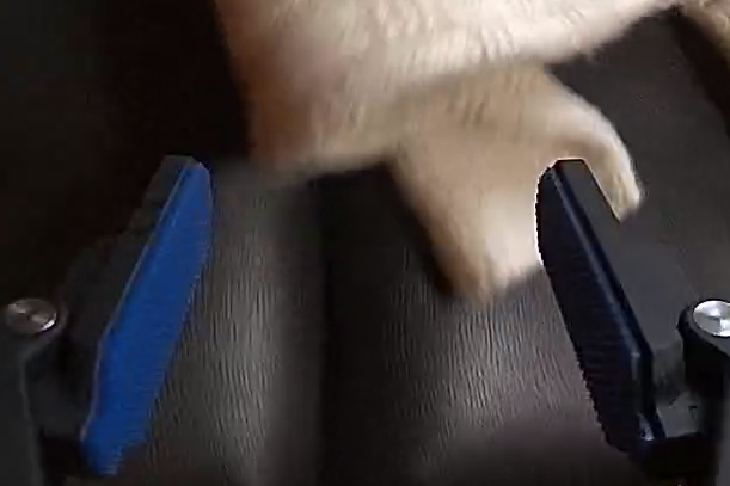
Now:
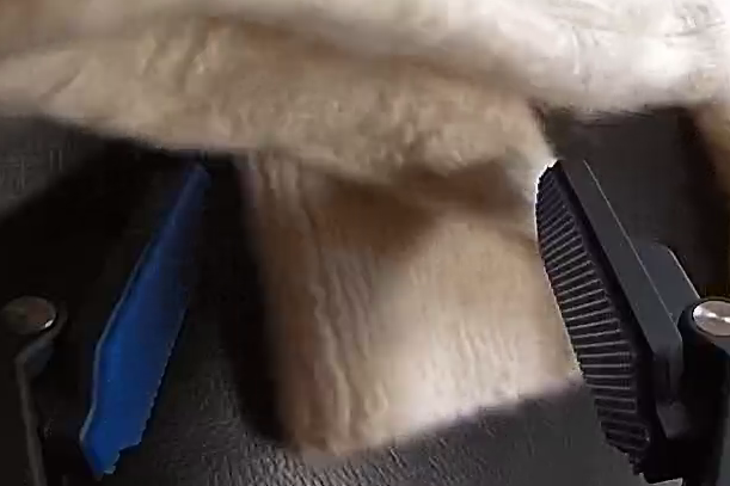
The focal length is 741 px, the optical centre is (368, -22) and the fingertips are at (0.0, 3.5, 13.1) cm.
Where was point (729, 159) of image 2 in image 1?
[710, 27]
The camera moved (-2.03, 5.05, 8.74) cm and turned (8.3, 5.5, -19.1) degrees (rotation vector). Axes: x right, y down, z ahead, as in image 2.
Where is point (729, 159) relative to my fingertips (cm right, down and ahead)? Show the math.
Same point in image 1: (710, 27)
Lens distortion: large, but it mostly cancels out here
With the camera's turn undone = (710, 27) rotated by (-8.3, -5.5, 19.1) degrees = (585, 229)
Shift in x = 585 - 729 = -144 px
Pixels from centre = 585 - 368 = 217 px
Depth = (focal length × move right - pixels from centre × move ahead) / shift = (741 × (-2.03) - 217 × 8.74) / (-144) = (-1504.23 - 1896.58) / (-144) = -3400.81 / (-144) = 23.6 cm
Right of the camera ≈ 12.9 cm
Down from the camera ≈ 6.5 cm
From the fingertips = (right, down, depth) - fingertips = (12.9, 6.5, 23.6) - (0.0, 3.5, 13.1) = (12.9, 3.0, 10.5) cm
Between the fingers? no
